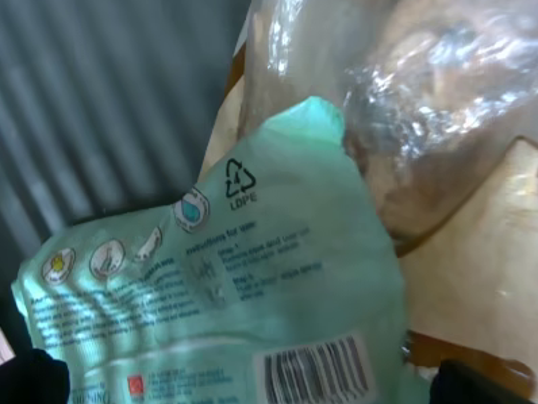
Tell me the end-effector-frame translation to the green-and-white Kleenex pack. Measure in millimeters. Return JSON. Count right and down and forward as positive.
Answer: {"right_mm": -8, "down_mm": -2, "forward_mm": 22}
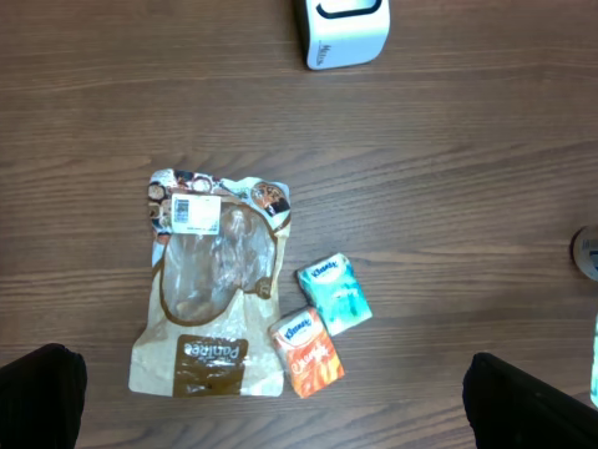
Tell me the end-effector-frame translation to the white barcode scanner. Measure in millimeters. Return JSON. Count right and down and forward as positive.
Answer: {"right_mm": 73, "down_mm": -75, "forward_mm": 398}
